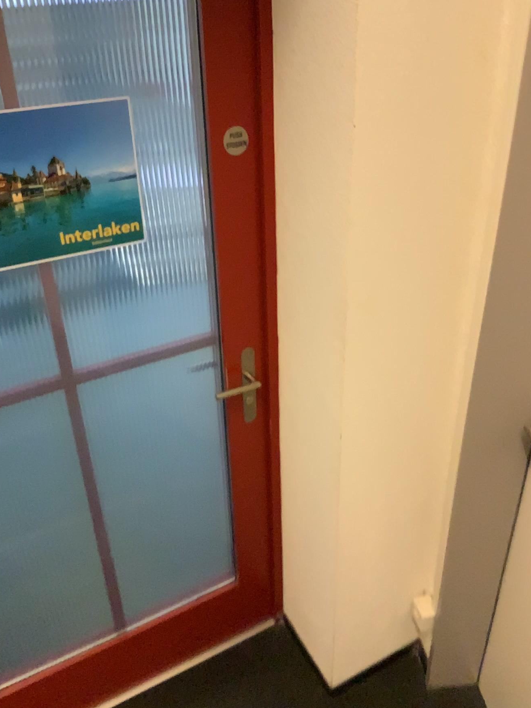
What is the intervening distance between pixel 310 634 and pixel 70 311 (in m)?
1.57

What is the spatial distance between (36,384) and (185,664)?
3.62 feet

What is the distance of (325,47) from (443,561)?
1306 mm

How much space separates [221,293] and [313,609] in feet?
3.31

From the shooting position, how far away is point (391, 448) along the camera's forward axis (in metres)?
1.61

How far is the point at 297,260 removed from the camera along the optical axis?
4.70 ft

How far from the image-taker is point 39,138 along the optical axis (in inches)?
47.5

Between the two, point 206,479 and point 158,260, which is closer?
point 206,479

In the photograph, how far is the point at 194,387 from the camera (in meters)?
1.69

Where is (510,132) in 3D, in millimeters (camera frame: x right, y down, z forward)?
(440, -398, 1164)

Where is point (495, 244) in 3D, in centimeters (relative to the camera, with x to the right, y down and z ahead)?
(45, -21, 128)

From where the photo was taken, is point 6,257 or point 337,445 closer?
point 6,257

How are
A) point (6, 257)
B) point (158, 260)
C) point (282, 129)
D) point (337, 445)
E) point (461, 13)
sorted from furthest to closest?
point (158, 260) → point (337, 445) → point (282, 129) → point (6, 257) → point (461, 13)

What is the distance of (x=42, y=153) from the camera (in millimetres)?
1221

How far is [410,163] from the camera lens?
48.4 inches

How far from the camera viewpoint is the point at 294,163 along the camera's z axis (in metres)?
1.34

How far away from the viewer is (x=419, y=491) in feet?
5.72

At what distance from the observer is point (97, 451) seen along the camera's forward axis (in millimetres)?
1644

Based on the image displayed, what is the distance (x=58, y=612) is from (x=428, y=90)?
2.06 m

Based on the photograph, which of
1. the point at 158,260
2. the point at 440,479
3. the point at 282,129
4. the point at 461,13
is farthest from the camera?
the point at 158,260

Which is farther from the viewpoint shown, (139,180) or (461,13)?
(139,180)

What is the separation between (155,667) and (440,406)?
3.97 ft

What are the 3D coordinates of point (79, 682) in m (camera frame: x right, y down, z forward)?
(-0.54, 0.95, 1.90)
